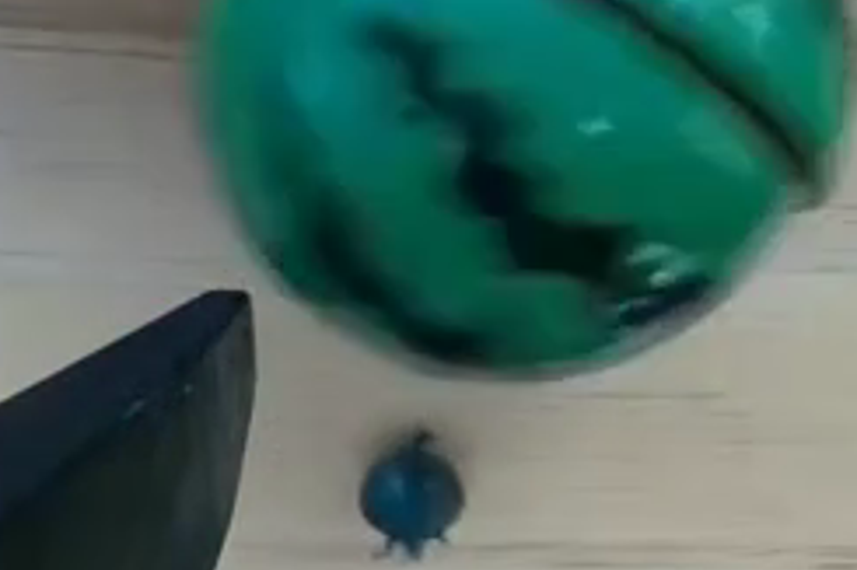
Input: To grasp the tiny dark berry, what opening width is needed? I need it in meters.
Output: Maybe 0.015 metres.
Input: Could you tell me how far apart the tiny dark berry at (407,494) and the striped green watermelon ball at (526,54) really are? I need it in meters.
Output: Best guess: 0.094 metres.
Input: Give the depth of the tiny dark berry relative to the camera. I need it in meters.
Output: It's 0.165 metres away.
